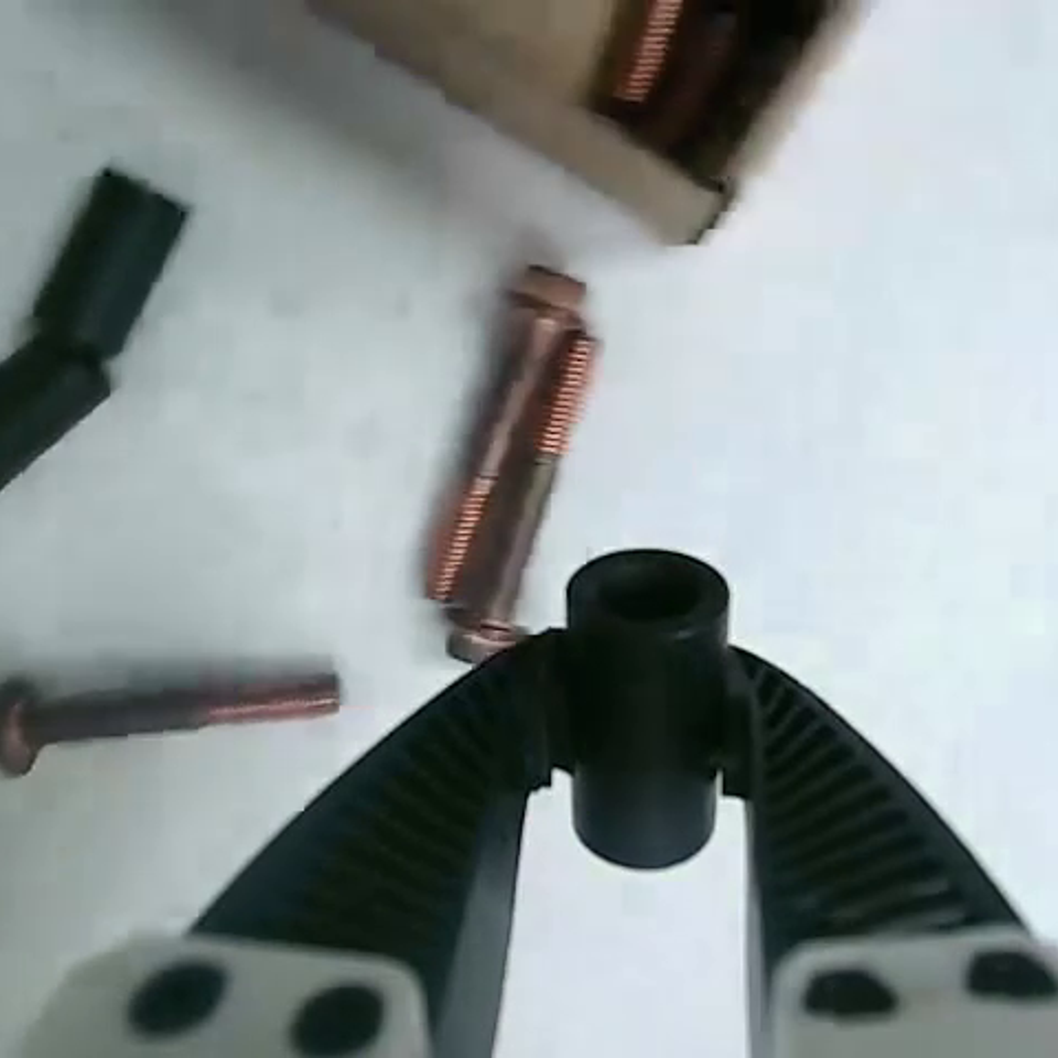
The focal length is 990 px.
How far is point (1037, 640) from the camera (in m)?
0.236
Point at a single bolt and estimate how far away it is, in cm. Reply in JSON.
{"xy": [150, 713], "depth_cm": 20.6}
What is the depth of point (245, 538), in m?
0.214
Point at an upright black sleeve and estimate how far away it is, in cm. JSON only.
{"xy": [649, 642], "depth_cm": 11.8}
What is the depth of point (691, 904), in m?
0.236
